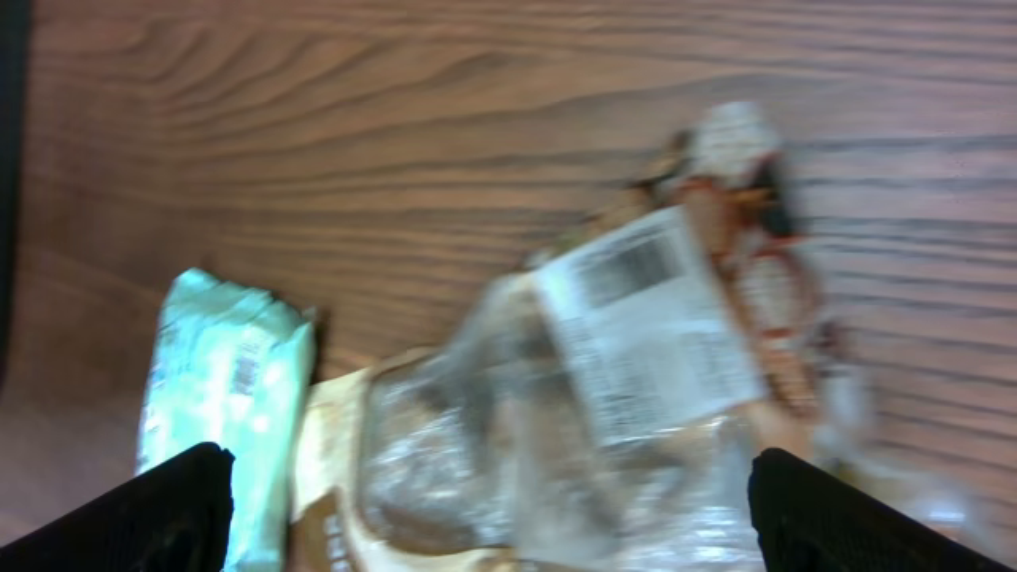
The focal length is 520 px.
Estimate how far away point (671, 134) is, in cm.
15.5
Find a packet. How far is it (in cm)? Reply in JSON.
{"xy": [234, 340], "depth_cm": 19.8}
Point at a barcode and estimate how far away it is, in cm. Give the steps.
Position in the image: (638, 267)
Endpoints: (583, 289), (674, 252)
Size in pixels = √((674 − 583)² + (289 − 252)²) = 98 px
Real size ≈ 2.4 cm
Distance = focal length × real size ÷ size in pixels = 520 × 2.4 ÷ 98 = 12.7 cm
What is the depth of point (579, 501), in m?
0.132
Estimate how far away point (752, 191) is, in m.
0.122
